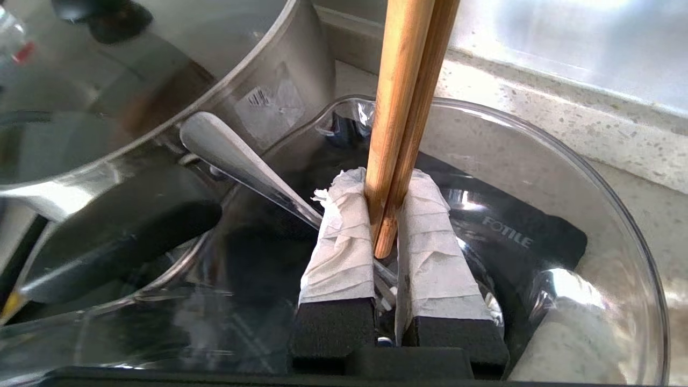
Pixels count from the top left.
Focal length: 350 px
Now determine: the point at (553, 59) or the point at (346, 67), which is farther from the camera?
The point at (346, 67)
what is distance of the point at (337, 114) to the camera
Round it.
Approx. 21 cm
Tell me the distance between the camera and the point at (47, 78). Round it.
Approx. 25 cm
Determine the distance from the point at (346, 67) to the point at (31, 72). Round it.
Approx. 26 cm
